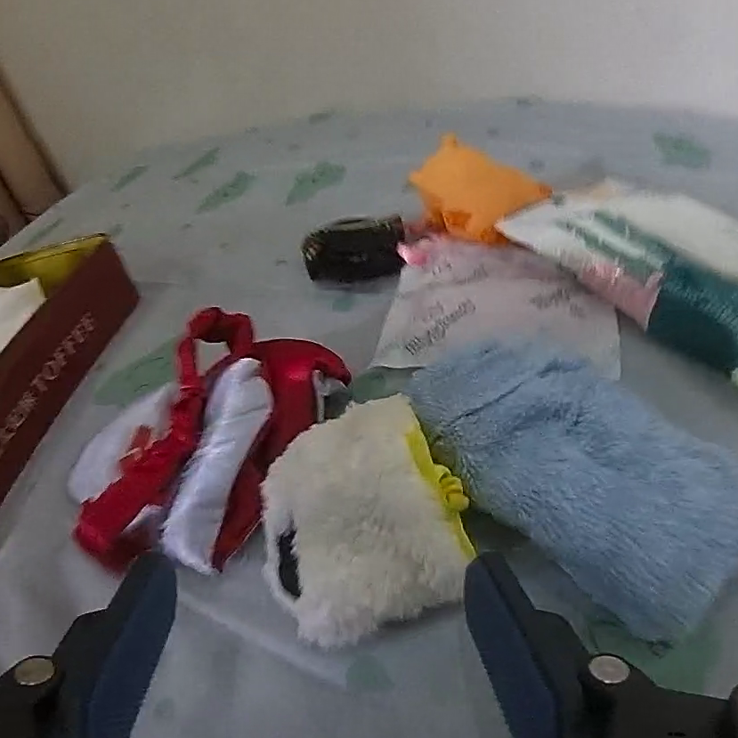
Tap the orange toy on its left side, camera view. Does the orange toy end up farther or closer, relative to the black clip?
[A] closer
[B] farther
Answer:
B
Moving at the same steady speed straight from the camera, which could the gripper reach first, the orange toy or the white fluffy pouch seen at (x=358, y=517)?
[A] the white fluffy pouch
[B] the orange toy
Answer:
A
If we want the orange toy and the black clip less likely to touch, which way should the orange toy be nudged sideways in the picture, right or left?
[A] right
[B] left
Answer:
A
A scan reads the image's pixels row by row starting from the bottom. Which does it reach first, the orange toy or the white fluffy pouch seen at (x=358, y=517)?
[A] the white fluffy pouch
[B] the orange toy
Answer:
A
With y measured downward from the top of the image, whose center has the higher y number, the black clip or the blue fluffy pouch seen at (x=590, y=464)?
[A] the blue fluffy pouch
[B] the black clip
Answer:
A
